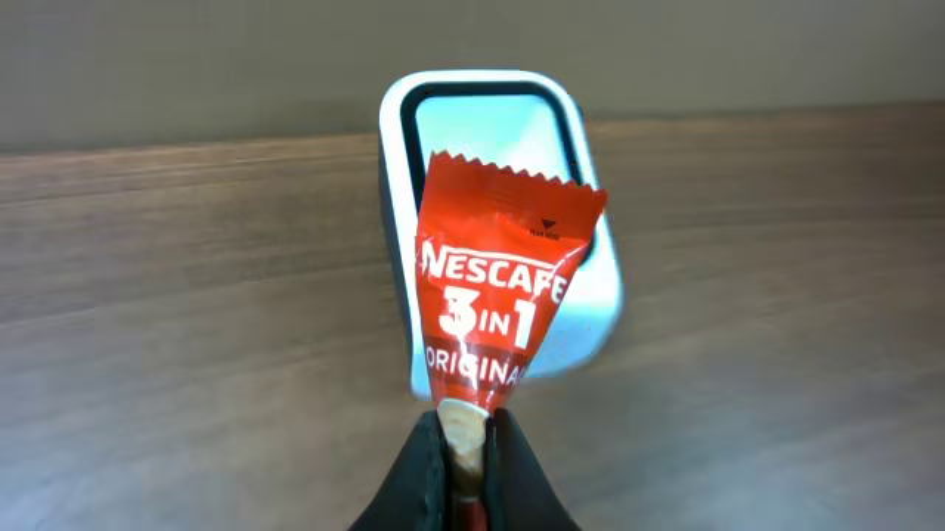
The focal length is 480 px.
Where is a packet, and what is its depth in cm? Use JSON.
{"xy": [507, 223], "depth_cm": 9.4}
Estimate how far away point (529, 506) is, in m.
0.060
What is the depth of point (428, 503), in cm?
6.3
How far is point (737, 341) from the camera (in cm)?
27.3
